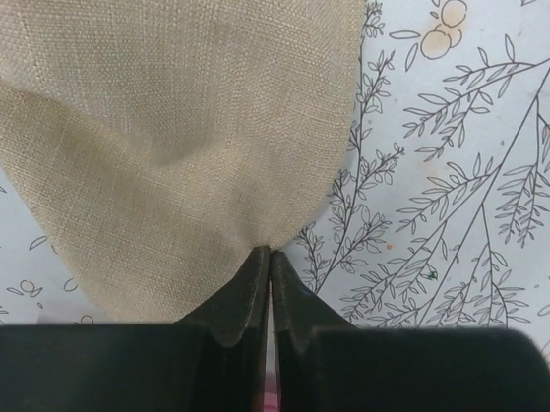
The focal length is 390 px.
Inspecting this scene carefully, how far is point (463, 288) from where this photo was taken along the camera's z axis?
0.499 feet

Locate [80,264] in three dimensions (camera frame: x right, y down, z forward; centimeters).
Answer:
(-7.2, 2.2, 14.2)

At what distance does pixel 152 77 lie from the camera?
12.1 cm

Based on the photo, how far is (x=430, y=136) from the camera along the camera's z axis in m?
0.14

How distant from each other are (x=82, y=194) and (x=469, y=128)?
136 millimetres

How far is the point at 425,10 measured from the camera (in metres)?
0.12

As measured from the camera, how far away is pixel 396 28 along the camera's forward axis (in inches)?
4.92

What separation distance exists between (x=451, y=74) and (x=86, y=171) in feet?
0.42

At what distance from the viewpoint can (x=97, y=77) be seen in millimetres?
118

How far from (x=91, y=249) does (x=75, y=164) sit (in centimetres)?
3.1

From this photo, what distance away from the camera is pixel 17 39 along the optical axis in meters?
0.11

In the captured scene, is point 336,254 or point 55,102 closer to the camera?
point 55,102

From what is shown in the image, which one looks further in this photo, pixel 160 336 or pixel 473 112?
pixel 473 112

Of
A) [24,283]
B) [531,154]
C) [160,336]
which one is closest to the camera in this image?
[160,336]

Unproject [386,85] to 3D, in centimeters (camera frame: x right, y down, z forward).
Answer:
(3.7, -4.1, 13.0)

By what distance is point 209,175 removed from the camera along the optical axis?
13.8 cm

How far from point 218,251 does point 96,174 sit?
51 mm

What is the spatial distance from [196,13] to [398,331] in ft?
0.37

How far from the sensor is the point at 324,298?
0.16 metres

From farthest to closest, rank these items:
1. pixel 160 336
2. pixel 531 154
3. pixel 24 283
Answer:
pixel 24 283, pixel 531 154, pixel 160 336

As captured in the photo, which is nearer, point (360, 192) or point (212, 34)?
point (212, 34)

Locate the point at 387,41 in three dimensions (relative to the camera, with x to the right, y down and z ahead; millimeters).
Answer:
(37, -54, 126)

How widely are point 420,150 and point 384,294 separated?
0.06 metres
